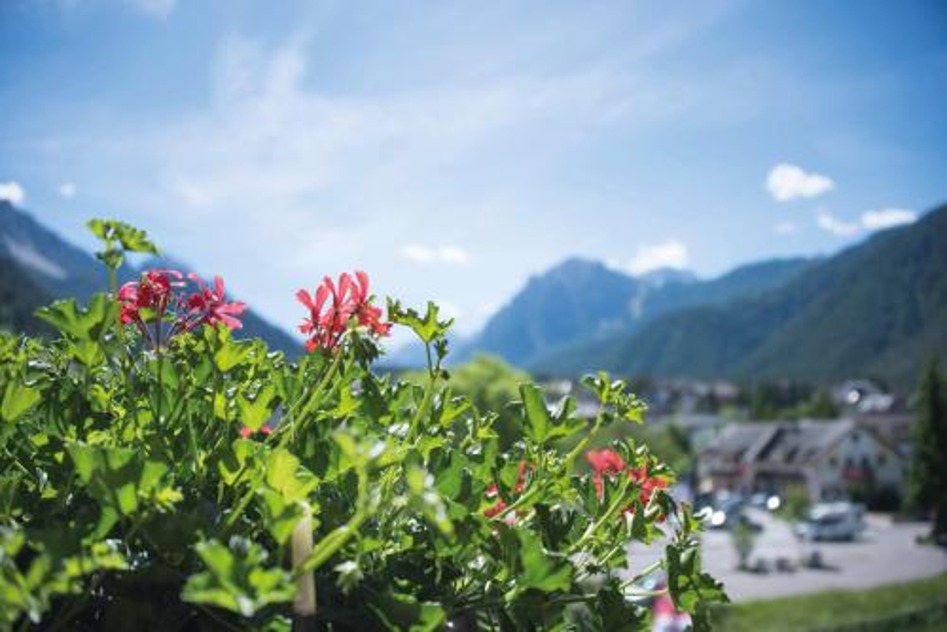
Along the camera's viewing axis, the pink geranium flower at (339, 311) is 0.66 m out.
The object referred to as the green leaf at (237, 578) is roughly 0.07 m long.
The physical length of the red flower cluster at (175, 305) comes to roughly 0.08 m.
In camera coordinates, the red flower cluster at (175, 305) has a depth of 0.67 m.
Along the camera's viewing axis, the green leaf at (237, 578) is 0.64 m out.
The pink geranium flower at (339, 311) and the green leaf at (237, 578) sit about 0.18 m from each other.
